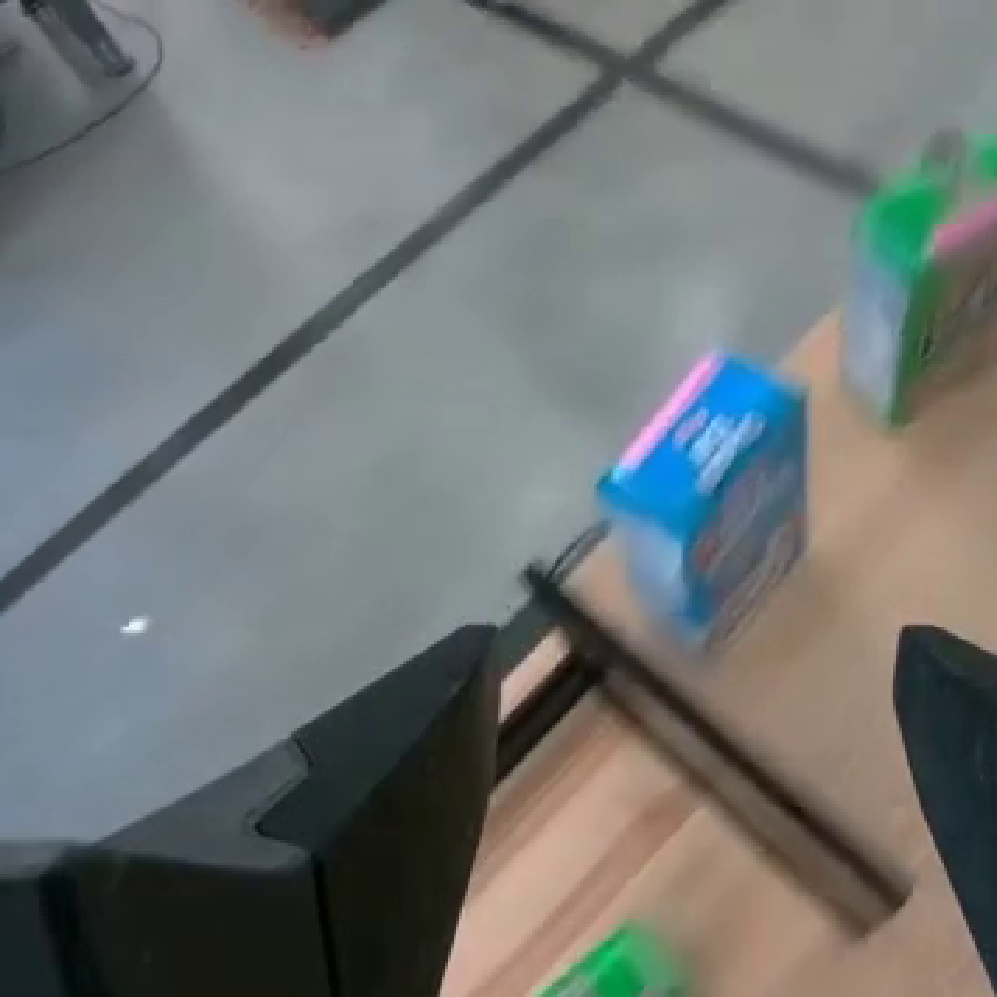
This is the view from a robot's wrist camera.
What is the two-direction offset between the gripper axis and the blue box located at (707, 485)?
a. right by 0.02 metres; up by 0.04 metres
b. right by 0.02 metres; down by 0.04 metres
b
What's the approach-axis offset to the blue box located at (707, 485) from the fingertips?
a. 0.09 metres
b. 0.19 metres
b
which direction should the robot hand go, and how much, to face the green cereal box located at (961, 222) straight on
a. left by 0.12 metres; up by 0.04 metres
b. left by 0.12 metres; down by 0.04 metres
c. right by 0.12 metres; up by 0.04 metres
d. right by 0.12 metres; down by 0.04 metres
c
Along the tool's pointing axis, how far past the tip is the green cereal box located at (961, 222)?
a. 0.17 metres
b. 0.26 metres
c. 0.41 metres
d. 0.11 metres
b
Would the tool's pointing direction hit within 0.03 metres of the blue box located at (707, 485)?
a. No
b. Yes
a
